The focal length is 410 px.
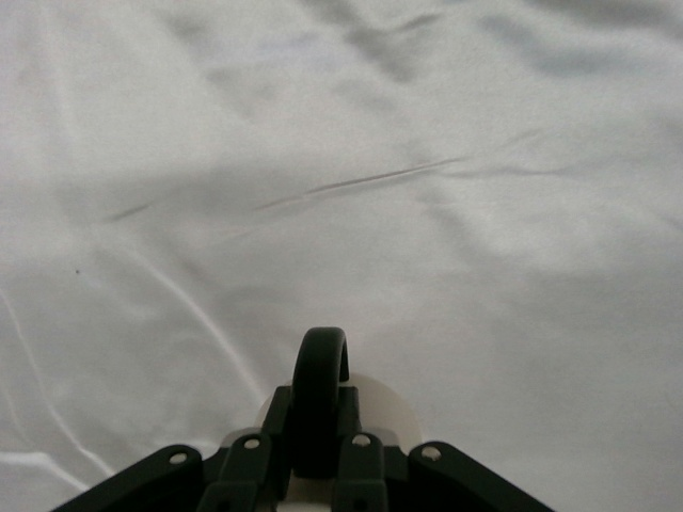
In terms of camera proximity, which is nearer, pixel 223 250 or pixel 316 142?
pixel 316 142

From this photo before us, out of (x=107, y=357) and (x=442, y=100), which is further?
(x=107, y=357)

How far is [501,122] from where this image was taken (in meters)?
0.234

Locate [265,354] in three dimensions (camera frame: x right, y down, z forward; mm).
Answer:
(-56, 69, 292)

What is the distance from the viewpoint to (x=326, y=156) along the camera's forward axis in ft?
0.821

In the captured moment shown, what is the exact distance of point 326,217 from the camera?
0.261 m

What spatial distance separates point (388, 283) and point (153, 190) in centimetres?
16.5

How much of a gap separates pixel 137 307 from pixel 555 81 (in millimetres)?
303

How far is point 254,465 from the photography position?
10.7 centimetres

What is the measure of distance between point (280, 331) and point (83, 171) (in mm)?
168

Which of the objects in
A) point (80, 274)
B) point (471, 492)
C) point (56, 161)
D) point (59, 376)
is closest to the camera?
point (471, 492)

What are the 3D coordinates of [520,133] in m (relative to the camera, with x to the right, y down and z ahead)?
(0.101, -0.071, 0.235)

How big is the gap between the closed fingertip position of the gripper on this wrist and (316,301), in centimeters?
11.7

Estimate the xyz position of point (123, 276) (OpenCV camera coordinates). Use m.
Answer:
(-0.155, 0.013, 0.288)

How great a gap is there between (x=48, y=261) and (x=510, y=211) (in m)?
0.315

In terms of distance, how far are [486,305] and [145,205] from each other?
23.2cm

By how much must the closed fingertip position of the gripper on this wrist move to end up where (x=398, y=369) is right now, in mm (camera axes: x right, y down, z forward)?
(48, 17, 120)

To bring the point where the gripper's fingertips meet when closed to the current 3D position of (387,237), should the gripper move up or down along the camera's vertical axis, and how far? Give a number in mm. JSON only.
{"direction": "up", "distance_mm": 73}

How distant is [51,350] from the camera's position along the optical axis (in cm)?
31.1

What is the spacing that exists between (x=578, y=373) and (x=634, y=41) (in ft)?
0.651

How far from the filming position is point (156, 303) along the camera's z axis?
29.0 cm

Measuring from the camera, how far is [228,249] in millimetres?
274

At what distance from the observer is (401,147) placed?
244mm

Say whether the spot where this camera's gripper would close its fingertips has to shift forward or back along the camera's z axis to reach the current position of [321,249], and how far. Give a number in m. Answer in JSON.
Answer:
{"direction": "forward", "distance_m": 0.103}

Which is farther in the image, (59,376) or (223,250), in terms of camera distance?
(59,376)

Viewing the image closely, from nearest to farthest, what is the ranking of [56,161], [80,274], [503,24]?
1. [503,24]
2. [56,161]
3. [80,274]

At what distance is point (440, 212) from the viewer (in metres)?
0.252
